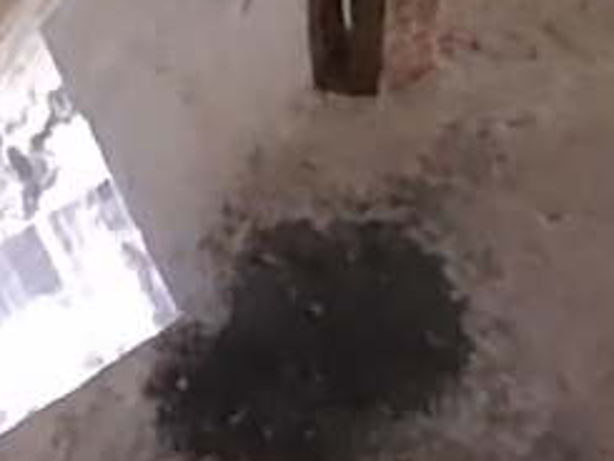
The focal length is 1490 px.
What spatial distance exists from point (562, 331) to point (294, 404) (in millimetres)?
155

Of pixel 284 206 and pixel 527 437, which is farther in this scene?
pixel 284 206

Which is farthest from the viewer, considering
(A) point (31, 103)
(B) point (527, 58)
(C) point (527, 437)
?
(B) point (527, 58)

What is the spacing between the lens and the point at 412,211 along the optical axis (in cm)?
90.6

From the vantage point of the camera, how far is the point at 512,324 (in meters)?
0.827

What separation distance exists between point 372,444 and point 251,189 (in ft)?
0.722

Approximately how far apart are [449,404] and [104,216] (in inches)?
17.70

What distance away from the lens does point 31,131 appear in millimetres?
342

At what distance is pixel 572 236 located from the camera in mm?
890

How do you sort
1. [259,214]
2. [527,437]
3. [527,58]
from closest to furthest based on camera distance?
[527,437], [259,214], [527,58]

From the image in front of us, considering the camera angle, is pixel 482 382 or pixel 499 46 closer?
pixel 482 382

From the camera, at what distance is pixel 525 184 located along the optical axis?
93.4cm

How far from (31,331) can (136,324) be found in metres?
0.031

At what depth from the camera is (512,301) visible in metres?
0.841

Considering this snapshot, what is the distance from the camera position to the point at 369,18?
103.7 centimetres

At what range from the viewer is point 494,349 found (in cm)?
81.2

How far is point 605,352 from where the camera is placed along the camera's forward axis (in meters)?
0.809

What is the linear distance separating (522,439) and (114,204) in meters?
0.442

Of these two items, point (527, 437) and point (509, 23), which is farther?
point (509, 23)

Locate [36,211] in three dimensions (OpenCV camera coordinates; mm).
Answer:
(-63, -4, 344)

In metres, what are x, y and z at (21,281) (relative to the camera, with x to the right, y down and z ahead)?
(-0.066, 0.012, 0.341)

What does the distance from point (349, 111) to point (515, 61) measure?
0.127 metres

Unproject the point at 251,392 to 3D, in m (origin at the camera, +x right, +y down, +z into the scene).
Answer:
(-0.029, 0.086, 0.791)
